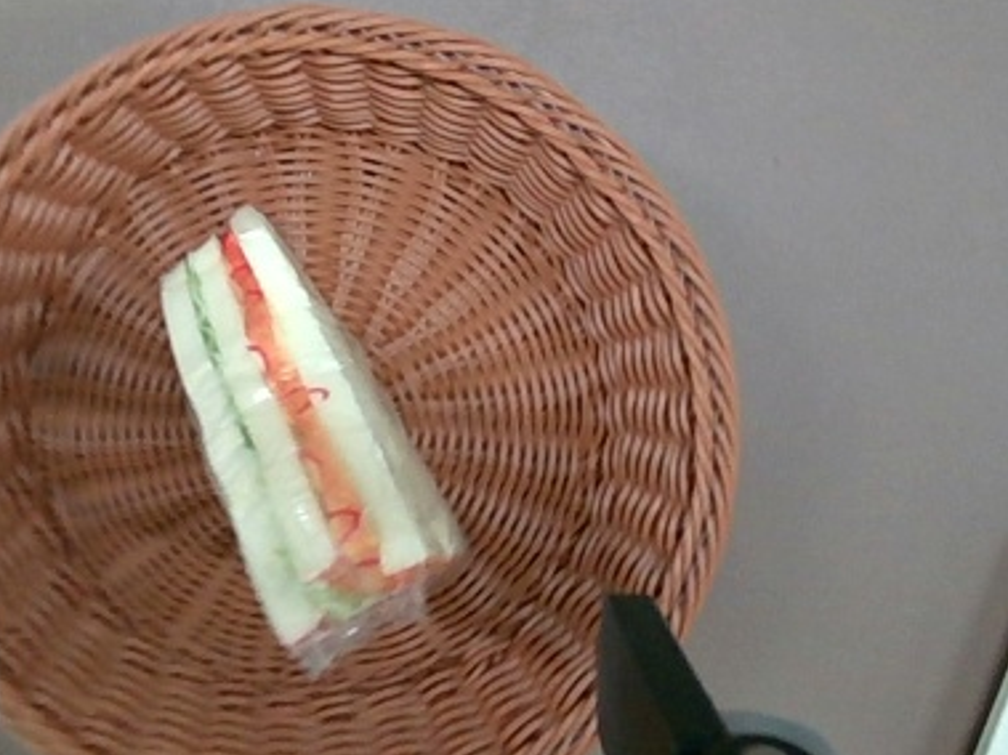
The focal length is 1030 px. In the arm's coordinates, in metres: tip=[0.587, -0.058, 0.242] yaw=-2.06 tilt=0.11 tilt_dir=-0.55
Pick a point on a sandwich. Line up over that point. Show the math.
Sandwich: at (301, 429)
Where the gripper would land: (332, 435)
Offset right in the picture ≈ -0.009 m
Offset up in the picture ≈ 0.001 m
Picture right, in the arm's axes = (cos(yaw), sin(yaw)) = (cos(-2.06), sin(-2.06)) = (-0.470, -0.883)
Picture up, in the arm's axes = (-sin(yaw), cos(yaw)) = (0.883, -0.470)
Move = offset right × picture right + offset up × picture up = -0.009 × (-0.470, -0.883) + 0.001 × (0.883, -0.470) = (0.005, 0.007) m
New position = tip + move = (0.587, -0.058) + (0.005, 0.007) = (0.592, -0.051) m
Distance to move = √(0.005² + 0.007²) = 0.009 m
Lined up already (within 0.02 m)? 0.009 < 0.02, so yes
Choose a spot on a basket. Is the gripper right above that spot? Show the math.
Basket: at (586, 269)
Where the gripper would land: (332, 435)
Offset right in the picture ≈ 0.091 m
Offset up in the picture ≈ 0.044 m
Picture right, in the arm's axes = (cos(yaw), sin(yaw)) = (cos(-2.06), sin(-2.06)) = (-0.470, -0.883)
Picture up, in the arm's axes = (-sin(yaw), cos(yaw)) = (0.883, -0.470)
Move = offset right × picture right + offset up × picture up = 0.091 × (-0.470, -0.883) + 0.044 × (0.883, -0.470) = (-0.004, -0.101) m
New position = tip + move = (0.587, -0.058) + (-0.004, -0.101) = (0.583, -0.159) m
Distance to move = √((-0.004)² + (-0.101)²) = 0.101 m
Lined up (within 0.02 m)? 0.101 ≥ 0.02, so no
